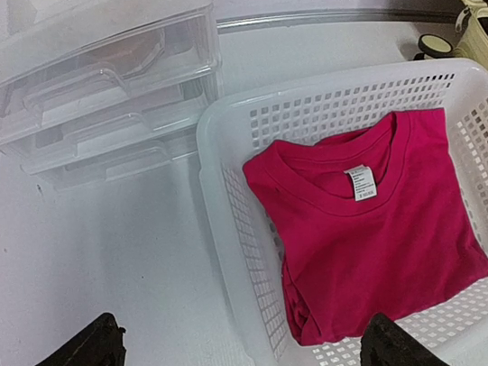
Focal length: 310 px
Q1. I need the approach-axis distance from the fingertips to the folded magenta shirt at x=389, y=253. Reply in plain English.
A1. Looking down the gripper's axis, the fingertips are behind the folded magenta shirt at x=389, y=253 by 15.6 cm.

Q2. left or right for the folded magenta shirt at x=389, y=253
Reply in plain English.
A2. The folded magenta shirt at x=389, y=253 lies to the gripper's right.

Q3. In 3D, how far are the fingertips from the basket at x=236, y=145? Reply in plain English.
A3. The basket at x=236, y=145 sits 20.7 cm from the gripper's fingertips.

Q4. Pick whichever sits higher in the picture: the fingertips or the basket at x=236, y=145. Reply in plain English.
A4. In the picture, the basket at x=236, y=145 appears higher than the fingertips.

